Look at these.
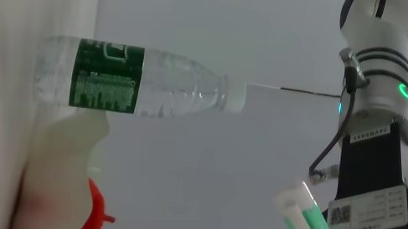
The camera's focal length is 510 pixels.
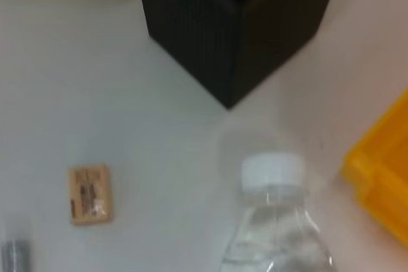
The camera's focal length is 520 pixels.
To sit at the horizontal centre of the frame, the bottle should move left.
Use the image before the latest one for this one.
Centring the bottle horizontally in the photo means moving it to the right.
